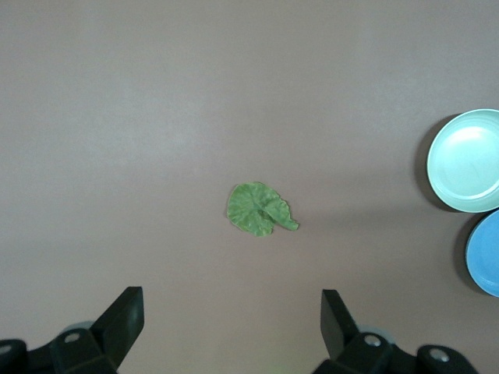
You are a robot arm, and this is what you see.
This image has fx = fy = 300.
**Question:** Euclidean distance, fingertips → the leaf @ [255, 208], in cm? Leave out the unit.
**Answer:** 44.1

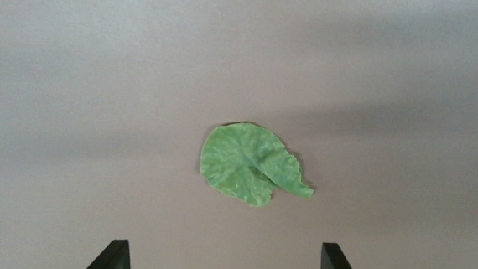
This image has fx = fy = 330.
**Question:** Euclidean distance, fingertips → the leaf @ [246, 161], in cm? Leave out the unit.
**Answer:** 23.2

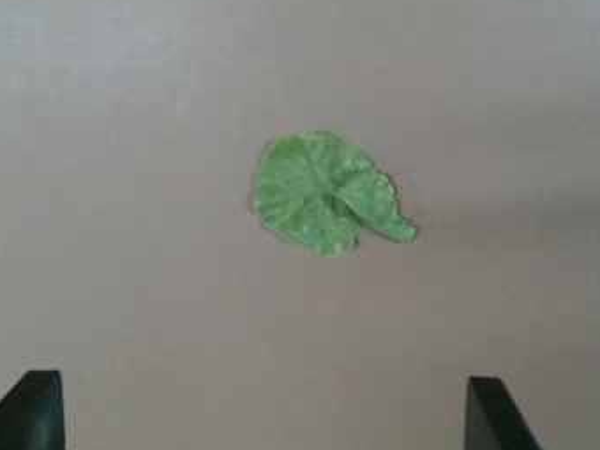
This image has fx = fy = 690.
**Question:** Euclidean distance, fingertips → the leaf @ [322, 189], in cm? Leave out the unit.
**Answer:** 43.9

